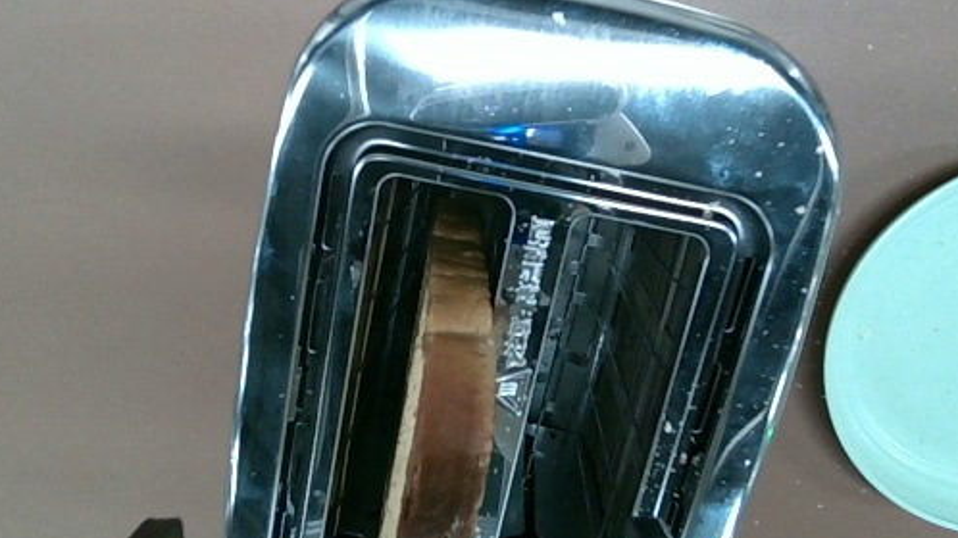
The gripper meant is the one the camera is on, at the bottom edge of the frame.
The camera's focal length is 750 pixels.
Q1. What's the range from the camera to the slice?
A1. approximately 0.166 m

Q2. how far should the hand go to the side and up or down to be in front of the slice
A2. right by 0.007 m; up by 0.011 m

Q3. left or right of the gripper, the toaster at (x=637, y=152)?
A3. right

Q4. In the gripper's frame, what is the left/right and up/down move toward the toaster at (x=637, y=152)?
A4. right by 0.056 m; up by 0.085 m

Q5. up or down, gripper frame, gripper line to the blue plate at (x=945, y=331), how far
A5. up by 0.004 m

